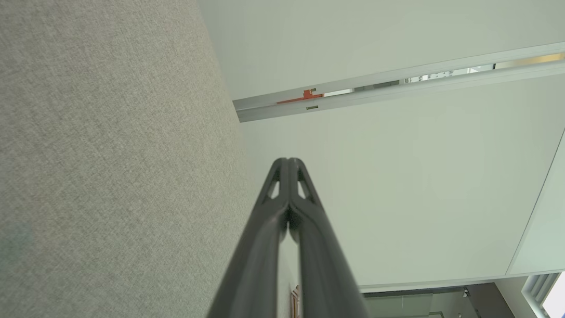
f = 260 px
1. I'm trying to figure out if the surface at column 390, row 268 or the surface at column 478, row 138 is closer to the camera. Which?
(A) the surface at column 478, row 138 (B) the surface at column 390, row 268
(A) the surface at column 478, row 138
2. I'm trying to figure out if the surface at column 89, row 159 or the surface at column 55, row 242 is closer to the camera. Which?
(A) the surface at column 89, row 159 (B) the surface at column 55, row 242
(B) the surface at column 55, row 242
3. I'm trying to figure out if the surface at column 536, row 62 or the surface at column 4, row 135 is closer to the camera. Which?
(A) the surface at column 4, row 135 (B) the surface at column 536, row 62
(A) the surface at column 4, row 135
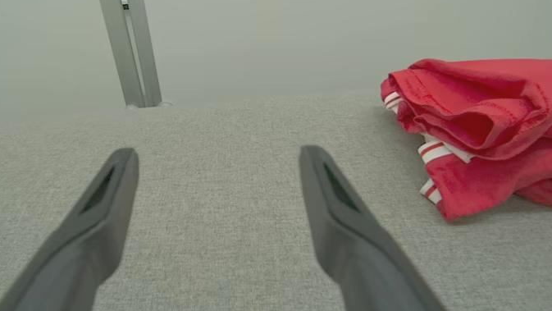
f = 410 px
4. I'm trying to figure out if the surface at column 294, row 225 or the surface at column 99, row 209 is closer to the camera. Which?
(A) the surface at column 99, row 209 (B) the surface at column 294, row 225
(A) the surface at column 99, row 209
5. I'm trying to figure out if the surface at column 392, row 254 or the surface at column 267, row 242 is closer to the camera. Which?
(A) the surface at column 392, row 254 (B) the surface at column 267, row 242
(A) the surface at column 392, row 254
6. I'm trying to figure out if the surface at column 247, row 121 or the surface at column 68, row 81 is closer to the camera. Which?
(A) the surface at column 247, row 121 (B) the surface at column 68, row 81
(A) the surface at column 247, row 121
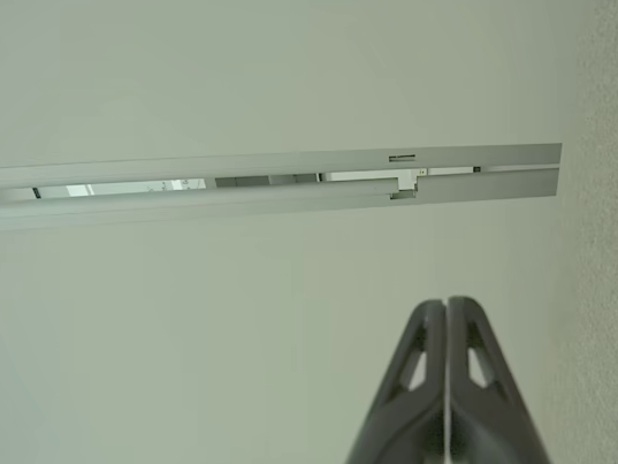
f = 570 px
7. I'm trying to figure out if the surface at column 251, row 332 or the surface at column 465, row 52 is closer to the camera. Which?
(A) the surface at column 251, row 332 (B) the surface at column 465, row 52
(B) the surface at column 465, row 52
